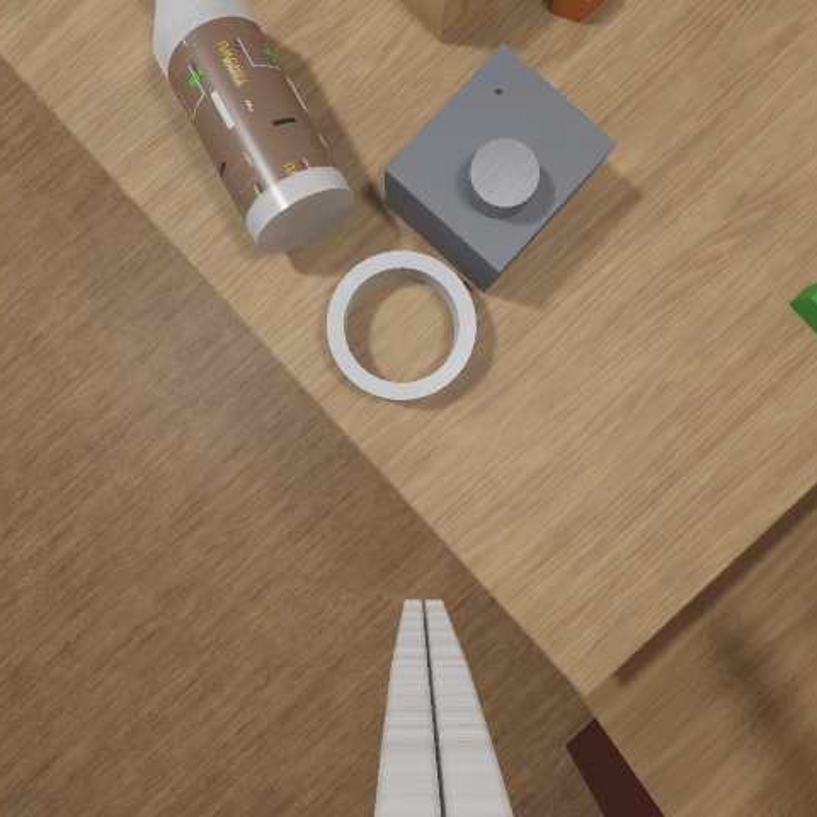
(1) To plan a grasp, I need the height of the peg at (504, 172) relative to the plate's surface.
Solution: 1.8 cm
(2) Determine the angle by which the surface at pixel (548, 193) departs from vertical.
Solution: 90°
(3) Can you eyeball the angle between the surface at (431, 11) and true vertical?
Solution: 0°
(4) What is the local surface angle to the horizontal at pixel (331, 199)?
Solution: 90°
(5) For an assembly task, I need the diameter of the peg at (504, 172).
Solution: 4.0 cm
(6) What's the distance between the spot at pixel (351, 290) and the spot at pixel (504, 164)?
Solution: 11.9 cm
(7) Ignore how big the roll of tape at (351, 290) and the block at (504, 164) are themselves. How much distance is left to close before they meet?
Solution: 1.0 cm
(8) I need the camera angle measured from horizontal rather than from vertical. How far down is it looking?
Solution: 87°
